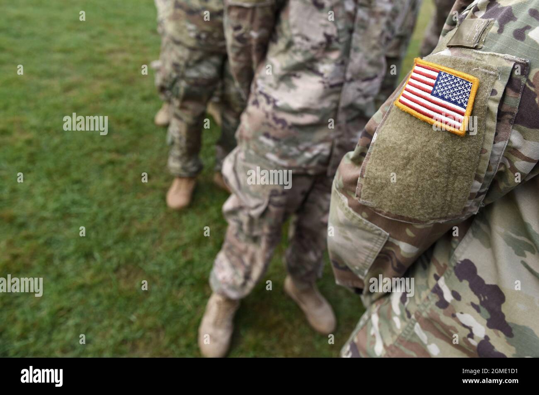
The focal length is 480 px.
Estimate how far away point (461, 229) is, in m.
0.611
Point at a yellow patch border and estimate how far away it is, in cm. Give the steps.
Location: (432, 121)
Edges: (404, 84), (471, 108)
Size in pixels = √((471 − 404)² + (108 − 84)²) = 71 px
Real size ≈ 7.5 cm
Distance from the camera = focal length × real size / size in pixels = 480 × 7.5 / 71 = 50.7 cm
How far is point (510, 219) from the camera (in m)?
0.552
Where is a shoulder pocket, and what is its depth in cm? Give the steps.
Location: (435, 149)
Edges: (392, 218), (494, 53)
Size in pixels = √((494 − 392)² + (218 − 53)²) = 194 px
Real size ≈ 21.4 cm
Distance from the camera = focal length × real size / size in pixels = 480 × 21.4 / 194 = 52.9 cm
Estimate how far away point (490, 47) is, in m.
0.505
